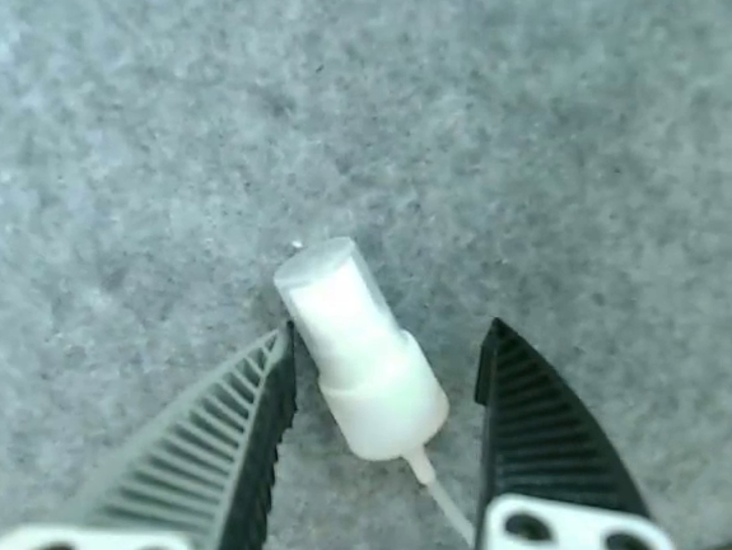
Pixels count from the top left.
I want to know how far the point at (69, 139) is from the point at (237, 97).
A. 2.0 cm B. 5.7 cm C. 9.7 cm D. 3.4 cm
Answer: D
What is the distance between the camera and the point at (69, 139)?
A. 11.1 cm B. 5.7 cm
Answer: A
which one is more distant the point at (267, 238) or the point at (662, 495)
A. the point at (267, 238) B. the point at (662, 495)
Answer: B
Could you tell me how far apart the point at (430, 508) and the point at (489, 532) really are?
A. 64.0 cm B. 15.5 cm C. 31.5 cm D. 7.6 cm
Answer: D
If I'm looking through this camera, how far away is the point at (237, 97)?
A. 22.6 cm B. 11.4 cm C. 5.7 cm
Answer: B
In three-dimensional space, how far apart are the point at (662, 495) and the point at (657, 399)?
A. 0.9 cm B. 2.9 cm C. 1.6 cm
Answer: B
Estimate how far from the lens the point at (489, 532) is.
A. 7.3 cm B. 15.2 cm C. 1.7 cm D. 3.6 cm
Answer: A
